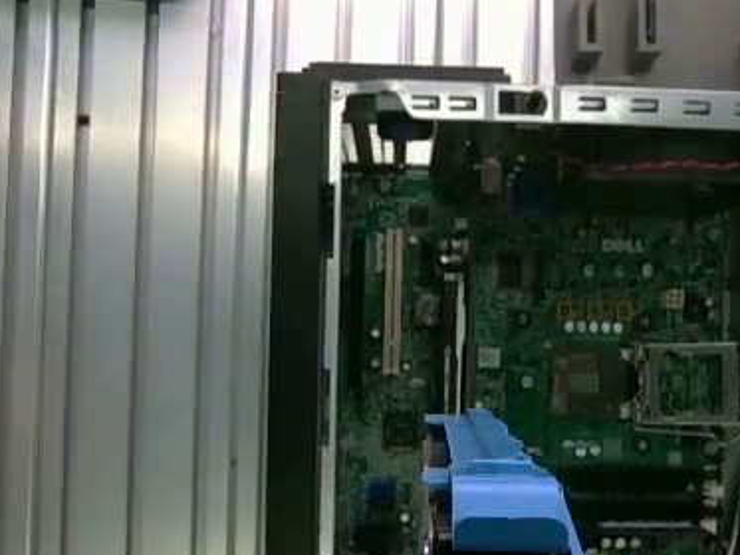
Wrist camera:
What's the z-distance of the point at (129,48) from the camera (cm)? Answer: Its depth is about 51.3 cm.
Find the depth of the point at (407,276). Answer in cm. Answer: The point at (407,276) sits about 47.1 cm away.
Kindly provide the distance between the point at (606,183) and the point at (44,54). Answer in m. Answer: About 0.360 m.
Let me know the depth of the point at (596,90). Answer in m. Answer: Depth: 0.321 m.
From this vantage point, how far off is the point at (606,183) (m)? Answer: Estimated at 0.360 m.
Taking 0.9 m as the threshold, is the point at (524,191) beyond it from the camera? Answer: no
